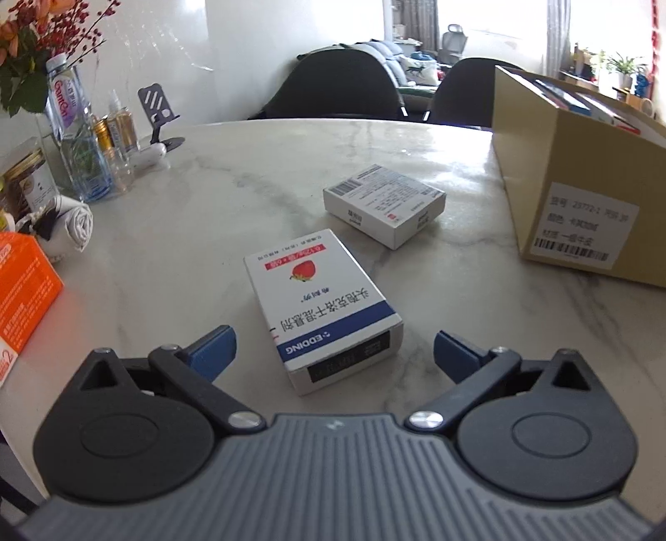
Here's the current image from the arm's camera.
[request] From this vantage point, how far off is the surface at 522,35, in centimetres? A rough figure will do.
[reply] 294 cm
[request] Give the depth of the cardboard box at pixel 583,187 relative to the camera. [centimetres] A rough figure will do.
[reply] 15 cm
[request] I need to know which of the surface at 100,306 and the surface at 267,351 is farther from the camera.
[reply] the surface at 100,306
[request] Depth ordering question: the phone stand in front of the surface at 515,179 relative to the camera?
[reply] no
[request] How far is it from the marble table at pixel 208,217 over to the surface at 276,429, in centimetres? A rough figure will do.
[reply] 26 cm
